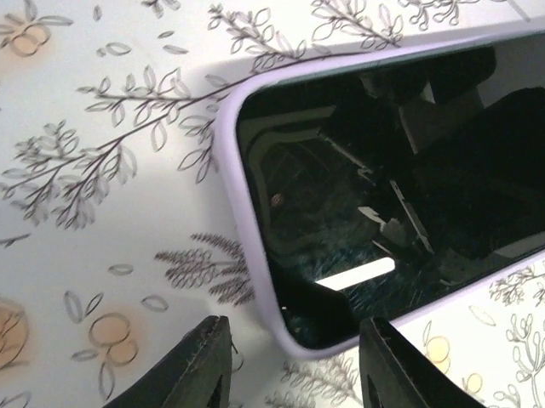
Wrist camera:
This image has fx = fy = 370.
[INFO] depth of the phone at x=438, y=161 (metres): 0.108
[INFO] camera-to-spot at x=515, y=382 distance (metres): 0.129
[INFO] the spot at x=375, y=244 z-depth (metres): 0.102
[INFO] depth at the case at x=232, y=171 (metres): 0.091
